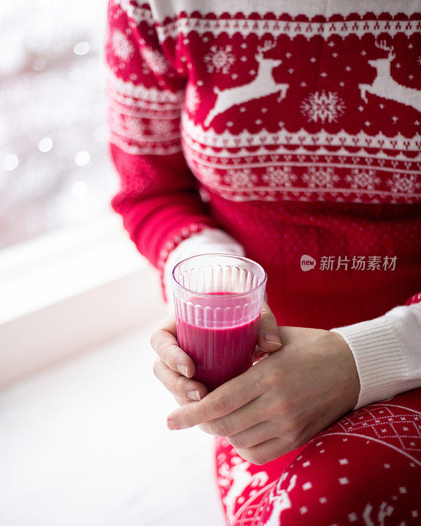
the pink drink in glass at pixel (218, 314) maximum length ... 110 mm
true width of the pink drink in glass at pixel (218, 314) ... 69 mm
